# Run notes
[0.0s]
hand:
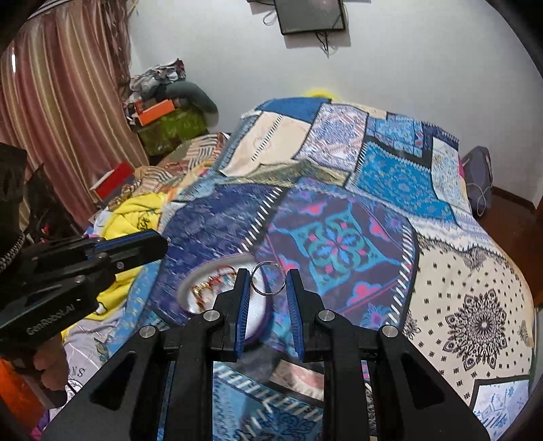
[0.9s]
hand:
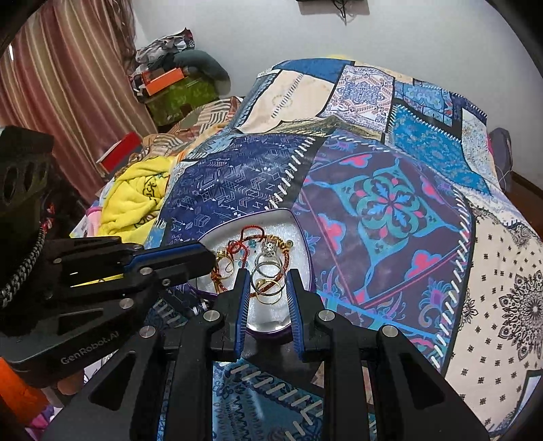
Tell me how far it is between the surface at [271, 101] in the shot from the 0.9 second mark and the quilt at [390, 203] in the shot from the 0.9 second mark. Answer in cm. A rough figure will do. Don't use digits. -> Forty-four centimetres
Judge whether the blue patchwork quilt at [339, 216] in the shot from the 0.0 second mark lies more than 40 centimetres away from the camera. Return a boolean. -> False
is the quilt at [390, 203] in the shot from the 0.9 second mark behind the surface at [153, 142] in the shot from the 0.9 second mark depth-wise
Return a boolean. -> False
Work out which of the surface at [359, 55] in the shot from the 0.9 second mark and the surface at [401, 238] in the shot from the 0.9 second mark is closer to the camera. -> The surface at [401, 238] in the shot from the 0.9 second mark
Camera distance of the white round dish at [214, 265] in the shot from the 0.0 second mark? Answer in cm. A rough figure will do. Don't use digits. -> Twenty-three centimetres
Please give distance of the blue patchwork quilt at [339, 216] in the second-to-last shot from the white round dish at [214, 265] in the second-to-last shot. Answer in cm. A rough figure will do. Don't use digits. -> Seventeen centimetres
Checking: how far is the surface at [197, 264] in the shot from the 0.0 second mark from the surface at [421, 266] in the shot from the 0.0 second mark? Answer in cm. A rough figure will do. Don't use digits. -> Twenty-nine centimetres
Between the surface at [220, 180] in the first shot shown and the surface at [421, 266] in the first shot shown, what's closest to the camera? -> The surface at [421, 266] in the first shot shown
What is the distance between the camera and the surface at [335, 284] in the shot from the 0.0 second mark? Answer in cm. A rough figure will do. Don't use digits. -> Twenty-two centimetres
